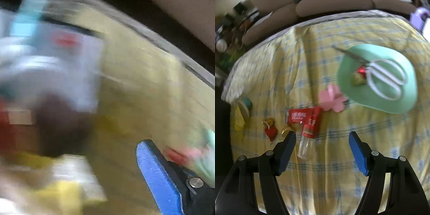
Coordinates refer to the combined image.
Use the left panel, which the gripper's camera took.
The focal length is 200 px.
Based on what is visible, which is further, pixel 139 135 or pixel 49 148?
pixel 139 135

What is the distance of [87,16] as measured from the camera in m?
0.510

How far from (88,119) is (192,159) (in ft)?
1.197

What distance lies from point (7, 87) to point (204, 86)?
1.991 feet

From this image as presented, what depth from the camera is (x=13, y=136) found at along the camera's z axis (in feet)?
0.632

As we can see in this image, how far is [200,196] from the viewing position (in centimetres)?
7.6

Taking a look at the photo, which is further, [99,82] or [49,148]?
[99,82]

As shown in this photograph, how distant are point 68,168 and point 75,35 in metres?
0.207

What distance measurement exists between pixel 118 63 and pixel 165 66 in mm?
167

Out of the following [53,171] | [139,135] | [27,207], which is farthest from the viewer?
[139,135]

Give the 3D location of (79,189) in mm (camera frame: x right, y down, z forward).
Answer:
(-26, 87, 201)

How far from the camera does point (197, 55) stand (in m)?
1.158

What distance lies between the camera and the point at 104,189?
34.9 cm

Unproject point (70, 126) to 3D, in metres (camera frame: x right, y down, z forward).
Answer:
(-0.042, 0.021, 0.225)

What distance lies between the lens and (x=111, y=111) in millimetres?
420

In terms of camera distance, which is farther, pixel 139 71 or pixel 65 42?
pixel 139 71

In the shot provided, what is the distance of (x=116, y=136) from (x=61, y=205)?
0.231m

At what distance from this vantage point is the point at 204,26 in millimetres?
1014

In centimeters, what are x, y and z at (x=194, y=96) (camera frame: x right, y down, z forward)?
(27.2, -2.9, 58.7)

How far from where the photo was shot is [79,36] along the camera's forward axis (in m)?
0.313

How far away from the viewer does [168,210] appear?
86 millimetres

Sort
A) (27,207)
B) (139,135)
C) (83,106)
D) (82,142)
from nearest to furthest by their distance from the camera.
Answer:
(27,207) → (82,142) → (83,106) → (139,135)

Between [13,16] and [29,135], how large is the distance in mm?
203
